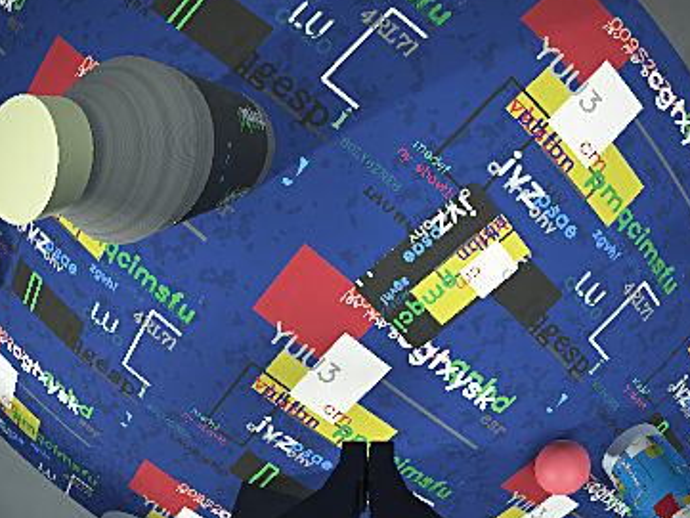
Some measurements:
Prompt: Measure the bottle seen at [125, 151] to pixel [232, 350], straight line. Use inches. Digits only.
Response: 6.5

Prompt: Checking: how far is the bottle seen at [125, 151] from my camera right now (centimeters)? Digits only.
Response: 9.4

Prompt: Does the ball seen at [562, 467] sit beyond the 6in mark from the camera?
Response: Yes

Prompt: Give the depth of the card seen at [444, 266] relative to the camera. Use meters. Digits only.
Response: 0.214

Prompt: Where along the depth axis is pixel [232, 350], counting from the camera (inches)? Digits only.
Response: 9.3

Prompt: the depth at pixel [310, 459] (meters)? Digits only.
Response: 0.255

